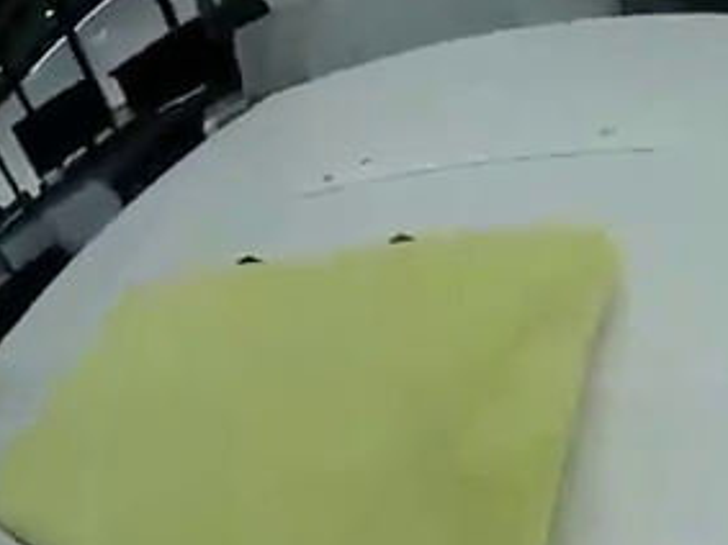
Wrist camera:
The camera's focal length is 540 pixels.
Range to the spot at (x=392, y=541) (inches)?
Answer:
5.9 inches
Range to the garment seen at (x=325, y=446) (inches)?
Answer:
7.7 inches
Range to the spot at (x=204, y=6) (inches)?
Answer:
92.3 inches
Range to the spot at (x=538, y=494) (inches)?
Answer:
5.4 inches
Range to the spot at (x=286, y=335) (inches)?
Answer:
10.8 inches
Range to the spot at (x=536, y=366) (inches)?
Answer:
7.0 inches
